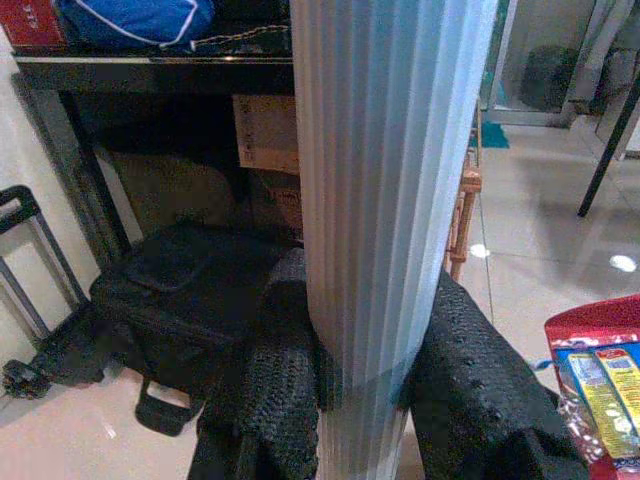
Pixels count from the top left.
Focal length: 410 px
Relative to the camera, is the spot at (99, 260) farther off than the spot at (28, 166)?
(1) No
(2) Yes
(2)
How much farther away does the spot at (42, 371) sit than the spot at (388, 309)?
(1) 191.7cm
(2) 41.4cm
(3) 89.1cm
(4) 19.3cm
(3)
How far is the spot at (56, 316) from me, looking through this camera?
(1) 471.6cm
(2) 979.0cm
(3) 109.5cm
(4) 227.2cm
(3)
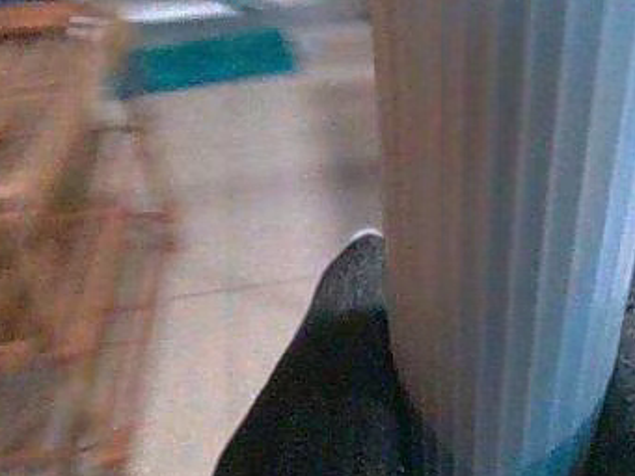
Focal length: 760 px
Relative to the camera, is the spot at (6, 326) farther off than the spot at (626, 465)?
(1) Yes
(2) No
(1)
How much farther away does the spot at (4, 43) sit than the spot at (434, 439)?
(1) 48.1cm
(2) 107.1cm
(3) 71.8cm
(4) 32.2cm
(2)
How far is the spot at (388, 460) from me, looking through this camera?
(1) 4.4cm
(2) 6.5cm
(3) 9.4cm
(2)
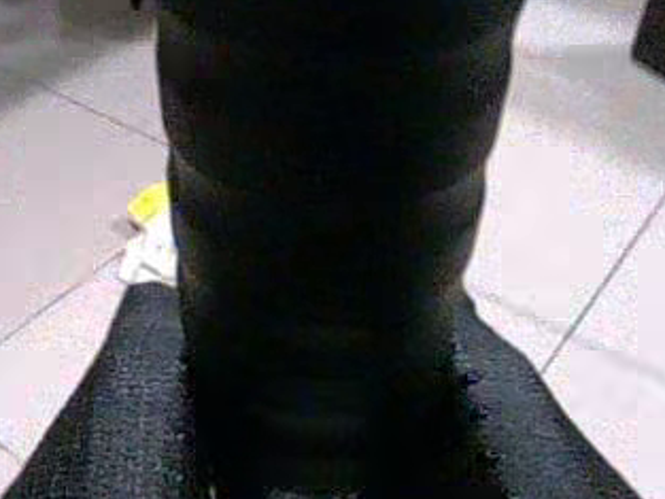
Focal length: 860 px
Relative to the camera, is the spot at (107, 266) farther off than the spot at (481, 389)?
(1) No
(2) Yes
(2)
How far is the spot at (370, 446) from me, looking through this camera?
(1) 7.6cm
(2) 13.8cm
(1)
